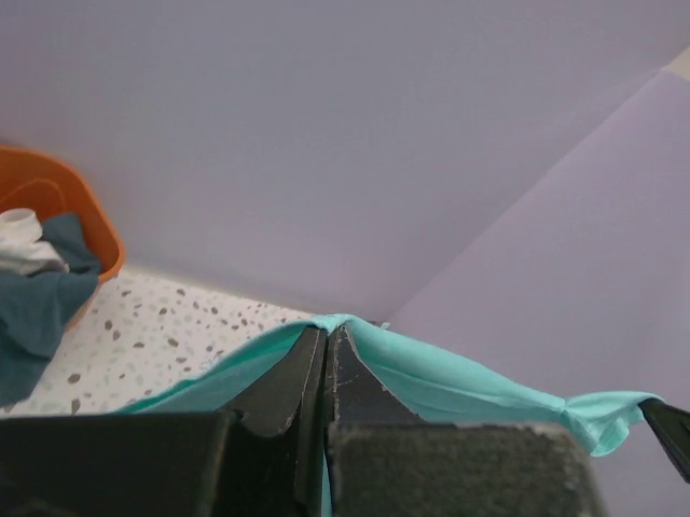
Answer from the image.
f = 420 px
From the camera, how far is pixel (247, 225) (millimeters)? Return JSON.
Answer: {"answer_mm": 865}
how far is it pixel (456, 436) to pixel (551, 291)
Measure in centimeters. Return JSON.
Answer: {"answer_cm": 100.4}
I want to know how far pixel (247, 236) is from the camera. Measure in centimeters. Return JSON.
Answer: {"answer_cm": 88.4}
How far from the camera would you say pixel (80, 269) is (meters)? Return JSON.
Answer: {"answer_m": 0.623}
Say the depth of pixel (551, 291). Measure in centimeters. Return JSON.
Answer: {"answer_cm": 93.4}
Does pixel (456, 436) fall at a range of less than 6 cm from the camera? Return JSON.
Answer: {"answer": true}
